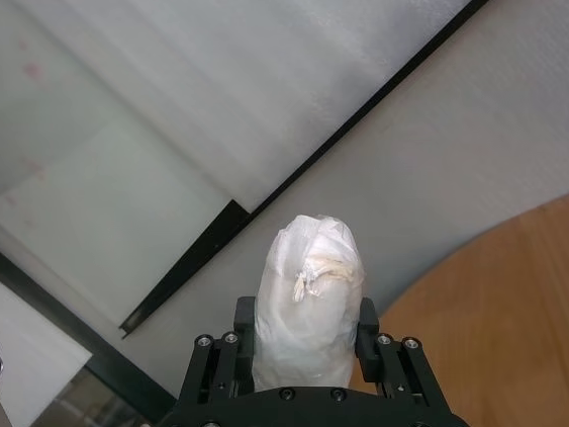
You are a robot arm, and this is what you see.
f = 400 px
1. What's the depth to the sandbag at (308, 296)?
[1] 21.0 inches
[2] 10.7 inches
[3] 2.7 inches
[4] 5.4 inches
4
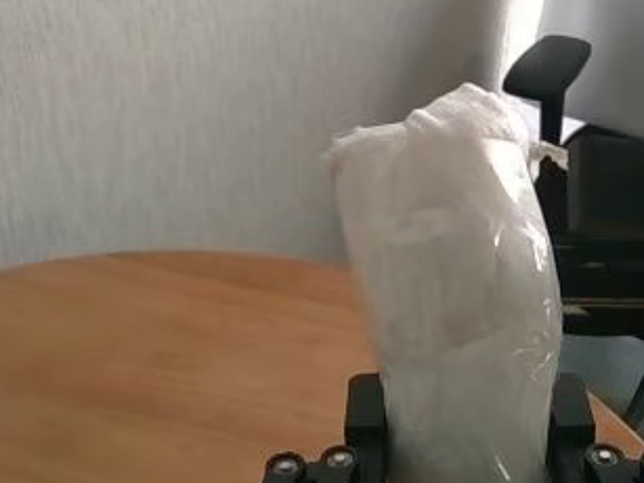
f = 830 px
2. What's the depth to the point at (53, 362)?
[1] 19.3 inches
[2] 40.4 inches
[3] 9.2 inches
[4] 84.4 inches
1
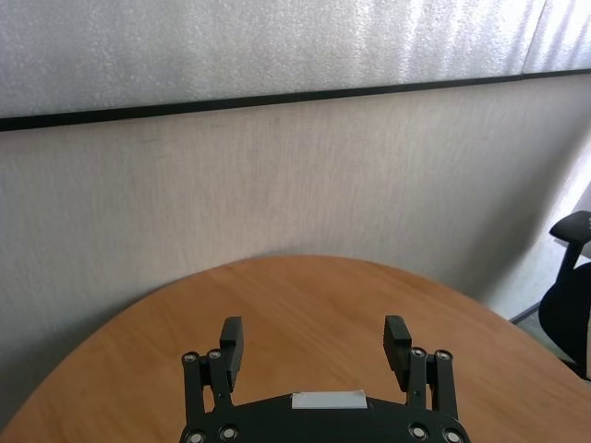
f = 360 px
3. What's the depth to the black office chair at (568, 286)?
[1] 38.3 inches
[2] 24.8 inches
1
